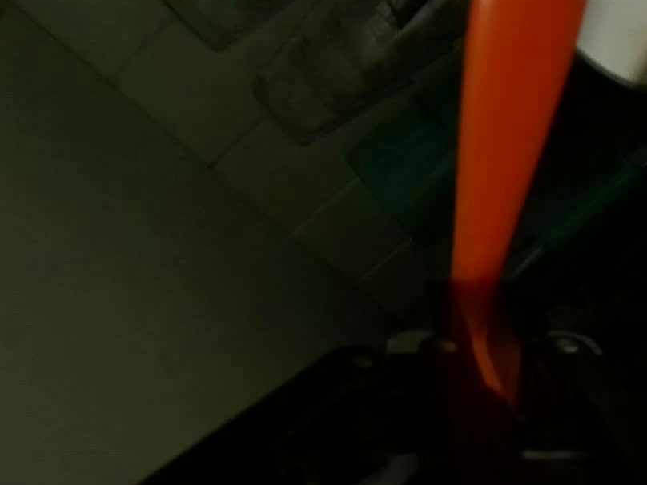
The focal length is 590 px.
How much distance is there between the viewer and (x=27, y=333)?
17.0 centimetres

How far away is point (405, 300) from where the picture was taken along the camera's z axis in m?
0.547

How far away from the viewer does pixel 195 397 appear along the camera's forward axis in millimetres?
211

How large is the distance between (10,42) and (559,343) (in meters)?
0.286

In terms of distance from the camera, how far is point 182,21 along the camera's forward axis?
325 mm

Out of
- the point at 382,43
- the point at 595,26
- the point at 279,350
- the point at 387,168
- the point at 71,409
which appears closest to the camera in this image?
the point at 71,409

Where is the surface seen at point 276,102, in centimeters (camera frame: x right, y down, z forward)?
(-2.7, -8.2, 35.0)

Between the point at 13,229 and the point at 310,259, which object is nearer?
the point at 13,229

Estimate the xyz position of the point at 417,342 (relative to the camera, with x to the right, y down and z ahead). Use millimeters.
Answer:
(22, 23, 134)

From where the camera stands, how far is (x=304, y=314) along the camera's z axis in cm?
36.4

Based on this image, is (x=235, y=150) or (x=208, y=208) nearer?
(x=208, y=208)

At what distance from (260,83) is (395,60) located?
0.080m

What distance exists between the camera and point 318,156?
433 mm

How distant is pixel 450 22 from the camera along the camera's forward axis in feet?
1.071

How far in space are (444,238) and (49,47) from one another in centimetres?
25.5

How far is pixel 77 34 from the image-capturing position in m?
0.350

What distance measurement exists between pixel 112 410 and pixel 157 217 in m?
0.132
